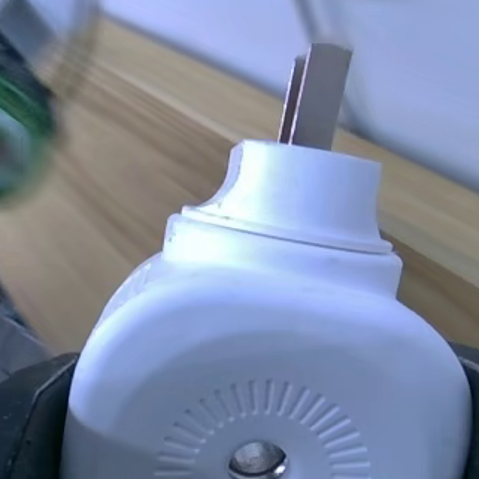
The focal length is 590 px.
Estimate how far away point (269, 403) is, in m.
0.077
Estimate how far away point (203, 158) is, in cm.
49.0
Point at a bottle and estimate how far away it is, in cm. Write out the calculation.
Position in the image: (270, 417)
Endpoints: (80, 361), (467, 438)
Span in the image = √((467 − 80)² + (438 − 361)²) = 395 px
Real span ≈ 5.4 cm
Depth = focal length × real span ÷ span in the image = 590 × 5.4 ÷ 395 = 8.1 cm
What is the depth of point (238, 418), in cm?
7.7
